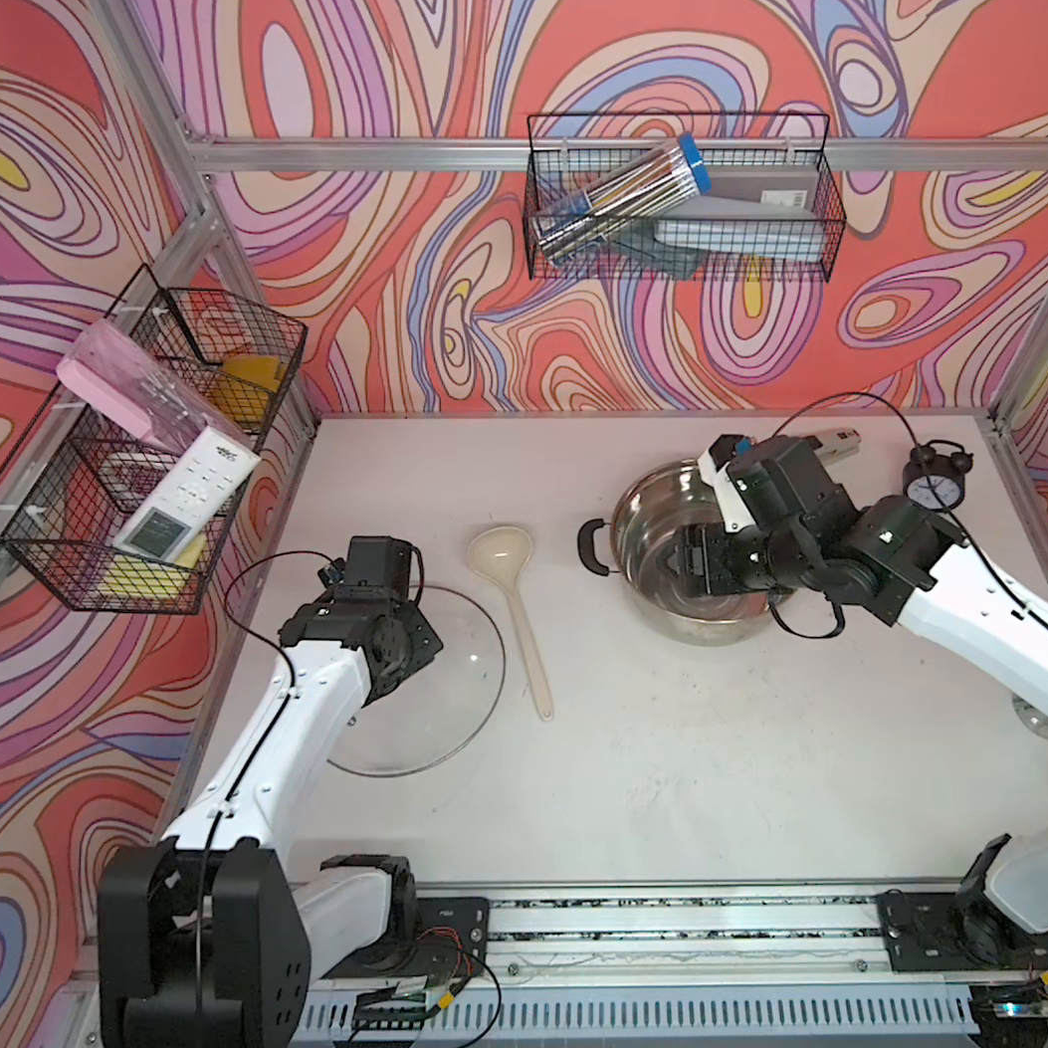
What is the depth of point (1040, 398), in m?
1.176
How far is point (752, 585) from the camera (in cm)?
64.4
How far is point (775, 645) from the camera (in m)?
0.963
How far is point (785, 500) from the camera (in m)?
0.557
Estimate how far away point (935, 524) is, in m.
0.519
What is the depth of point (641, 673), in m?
0.939
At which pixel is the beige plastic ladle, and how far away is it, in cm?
(538, 680), 92.2 cm
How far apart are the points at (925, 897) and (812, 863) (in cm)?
11.5
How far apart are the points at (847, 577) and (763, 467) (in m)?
0.104
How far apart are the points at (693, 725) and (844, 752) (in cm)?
18.2
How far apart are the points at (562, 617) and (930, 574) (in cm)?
58.7
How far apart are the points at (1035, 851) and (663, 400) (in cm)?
83.9
